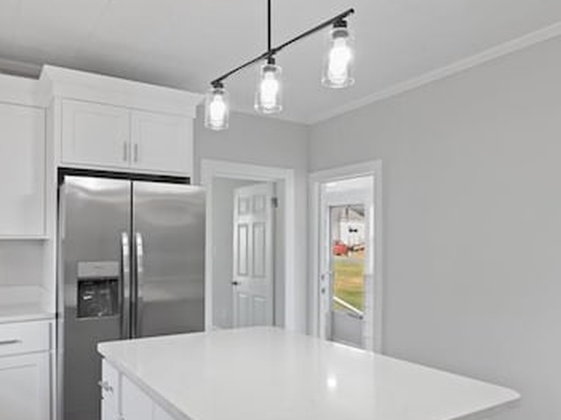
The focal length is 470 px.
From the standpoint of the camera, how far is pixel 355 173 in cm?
423

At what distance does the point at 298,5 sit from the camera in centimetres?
253

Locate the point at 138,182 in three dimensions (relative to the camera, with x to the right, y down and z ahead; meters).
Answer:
(-0.90, -0.16, 2.91)

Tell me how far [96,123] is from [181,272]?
110cm

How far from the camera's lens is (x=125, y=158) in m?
3.08

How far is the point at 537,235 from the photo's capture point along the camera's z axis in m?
2.96

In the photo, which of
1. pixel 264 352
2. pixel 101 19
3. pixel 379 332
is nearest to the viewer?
pixel 264 352

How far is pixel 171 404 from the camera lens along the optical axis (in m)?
1.28

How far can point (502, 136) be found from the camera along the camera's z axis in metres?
3.18

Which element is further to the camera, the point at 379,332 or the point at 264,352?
the point at 379,332

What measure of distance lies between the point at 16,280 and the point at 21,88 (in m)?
1.29

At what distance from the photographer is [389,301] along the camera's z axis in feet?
12.6

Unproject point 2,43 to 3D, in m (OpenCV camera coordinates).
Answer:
(-1.72, -1.02, 2.84)

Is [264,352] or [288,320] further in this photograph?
[288,320]

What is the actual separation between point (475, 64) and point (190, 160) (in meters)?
2.03

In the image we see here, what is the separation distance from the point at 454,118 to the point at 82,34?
251 cm

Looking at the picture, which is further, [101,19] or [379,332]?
[379,332]

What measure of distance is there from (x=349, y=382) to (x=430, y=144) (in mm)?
2479

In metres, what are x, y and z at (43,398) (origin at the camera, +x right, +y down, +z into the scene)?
(-1.43, 1.14, 2.67)

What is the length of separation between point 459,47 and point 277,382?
2546 mm

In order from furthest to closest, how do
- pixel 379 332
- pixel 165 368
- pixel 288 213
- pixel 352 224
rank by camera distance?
pixel 352 224 → pixel 288 213 → pixel 379 332 → pixel 165 368

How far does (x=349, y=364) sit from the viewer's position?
175cm

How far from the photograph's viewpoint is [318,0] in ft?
8.21
